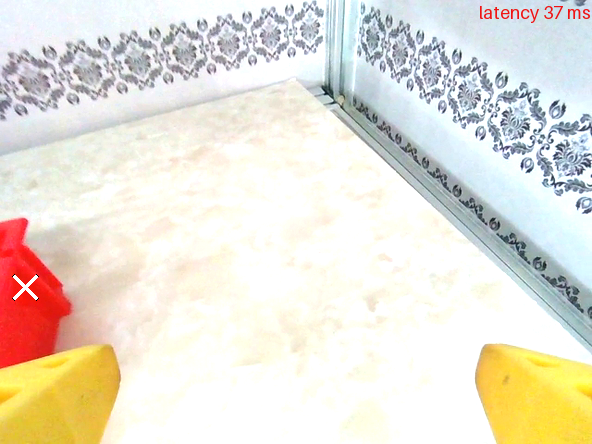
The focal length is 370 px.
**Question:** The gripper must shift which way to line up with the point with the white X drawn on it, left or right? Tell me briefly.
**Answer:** Left for the point with the white X drawn on it.

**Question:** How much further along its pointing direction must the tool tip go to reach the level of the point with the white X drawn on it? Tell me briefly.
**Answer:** The point with the white X drawn on it: 12.8 centimetres.

